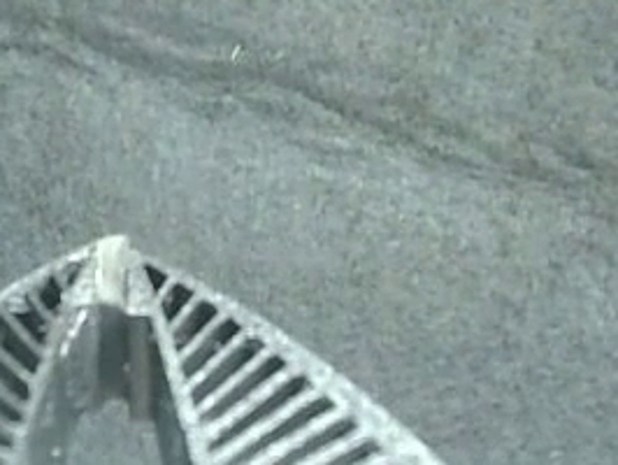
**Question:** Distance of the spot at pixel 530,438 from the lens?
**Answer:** 16.8 centimetres, roughly.

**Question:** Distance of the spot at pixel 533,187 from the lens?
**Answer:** 18.2 centimetres, roughly.

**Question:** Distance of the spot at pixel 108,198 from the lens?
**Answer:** 17.1 centimetres, roughly.

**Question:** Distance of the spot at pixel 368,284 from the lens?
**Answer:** 17.2 centimetres, roughly.

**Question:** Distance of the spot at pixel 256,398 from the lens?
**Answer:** 10.2 centimetres, roughly.

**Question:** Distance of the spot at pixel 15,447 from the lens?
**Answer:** 9.4 centimetres, roughly.

